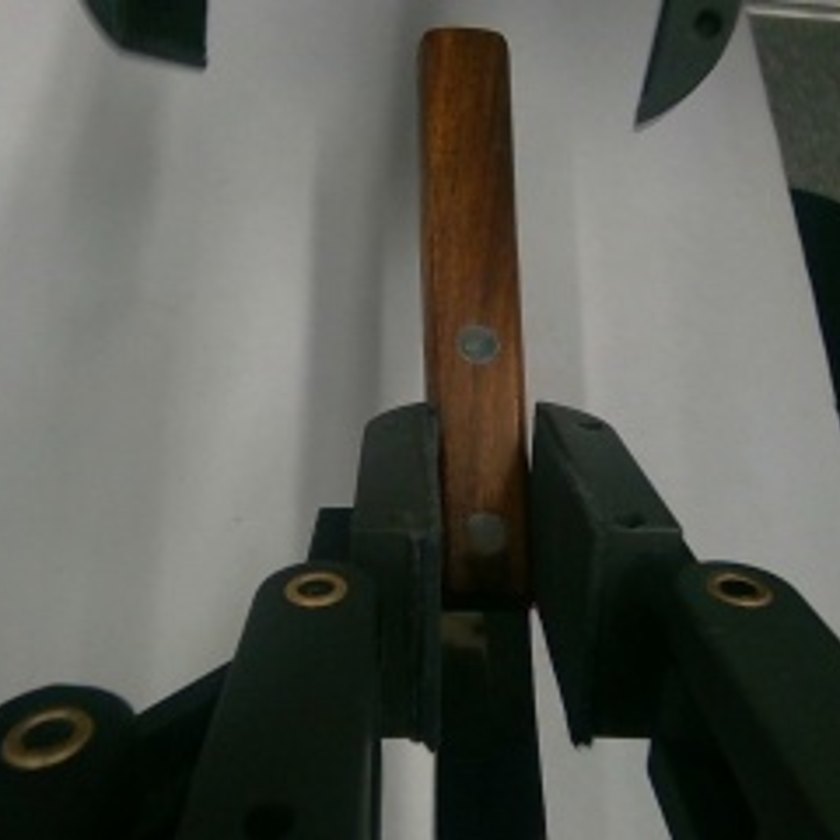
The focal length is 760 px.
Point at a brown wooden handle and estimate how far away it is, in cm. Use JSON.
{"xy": [470, 288], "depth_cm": 9.8}
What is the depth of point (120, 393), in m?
0.171
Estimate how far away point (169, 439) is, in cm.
16.8
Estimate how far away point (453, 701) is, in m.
0.082
